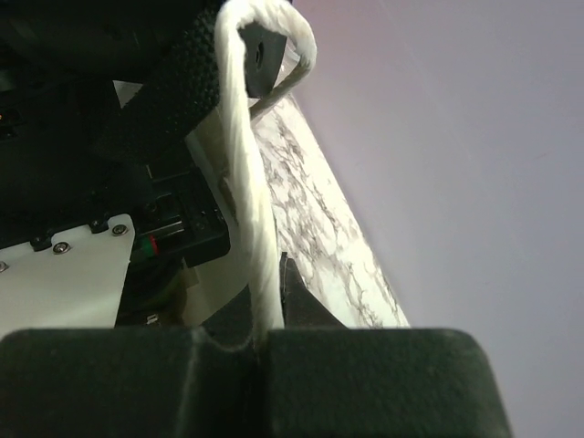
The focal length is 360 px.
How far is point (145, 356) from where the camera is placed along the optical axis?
33 mm

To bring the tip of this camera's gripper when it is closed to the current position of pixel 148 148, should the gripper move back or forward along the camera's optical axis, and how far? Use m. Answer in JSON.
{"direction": "back", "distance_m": 0.059}

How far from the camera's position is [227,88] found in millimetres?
66

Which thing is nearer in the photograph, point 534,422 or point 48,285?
point 48,285

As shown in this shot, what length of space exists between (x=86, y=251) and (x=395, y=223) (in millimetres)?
612

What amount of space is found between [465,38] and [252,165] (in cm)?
60.4

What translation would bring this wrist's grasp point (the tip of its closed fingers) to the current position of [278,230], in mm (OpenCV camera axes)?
(-19, -5, 416)

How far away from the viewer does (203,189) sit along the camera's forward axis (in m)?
0.18

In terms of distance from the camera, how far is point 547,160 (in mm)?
507

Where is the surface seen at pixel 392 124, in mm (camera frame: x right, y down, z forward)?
(176, -172, 640)

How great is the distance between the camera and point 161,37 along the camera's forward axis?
2.84 inches

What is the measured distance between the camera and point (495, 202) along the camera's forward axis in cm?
56.3

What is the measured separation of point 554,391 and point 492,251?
0.24 m

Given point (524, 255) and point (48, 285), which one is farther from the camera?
point (524, 255)

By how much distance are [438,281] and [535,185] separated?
225 millimetres

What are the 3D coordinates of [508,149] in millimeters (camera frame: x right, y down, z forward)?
(322, -108, 534)

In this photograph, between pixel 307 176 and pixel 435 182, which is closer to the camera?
pixel 435 182

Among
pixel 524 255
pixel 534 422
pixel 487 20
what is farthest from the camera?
pixel 534 422

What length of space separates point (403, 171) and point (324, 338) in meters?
0.65

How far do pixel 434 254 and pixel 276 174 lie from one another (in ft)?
1.04

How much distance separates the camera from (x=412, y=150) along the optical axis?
62.7 centimetres

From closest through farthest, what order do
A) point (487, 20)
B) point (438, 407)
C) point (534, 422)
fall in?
1. point (438, 407)
2. point (487, 20)
3. point (534, 422)

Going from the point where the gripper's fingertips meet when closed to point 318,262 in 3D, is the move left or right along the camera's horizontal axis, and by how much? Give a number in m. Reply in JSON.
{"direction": "right", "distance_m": 0.047}

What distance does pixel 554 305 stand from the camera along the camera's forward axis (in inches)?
21.28

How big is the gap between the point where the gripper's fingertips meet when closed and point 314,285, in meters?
0.43

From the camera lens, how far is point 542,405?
1.911 feet

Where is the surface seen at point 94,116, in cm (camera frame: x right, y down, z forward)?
(-6.7, -3.5, 11.9)
